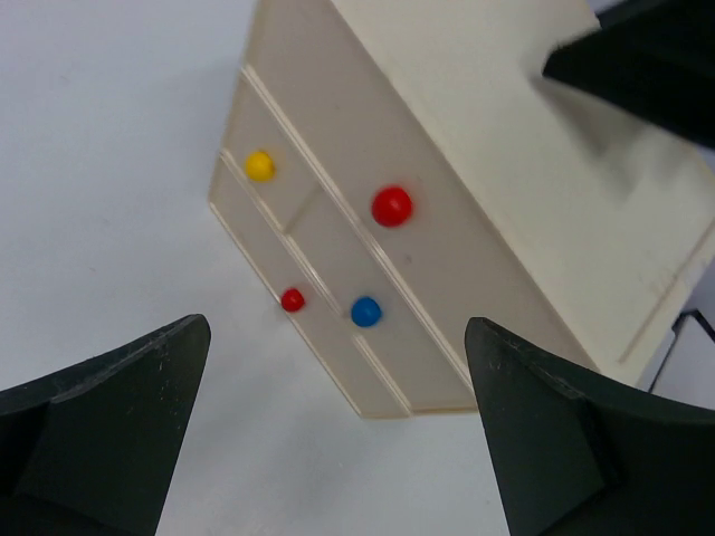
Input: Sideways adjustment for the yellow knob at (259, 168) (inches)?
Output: 1.9 in left
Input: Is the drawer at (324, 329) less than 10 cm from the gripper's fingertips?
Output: nope
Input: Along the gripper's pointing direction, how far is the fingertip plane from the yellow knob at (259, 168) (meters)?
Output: about 0.127 m
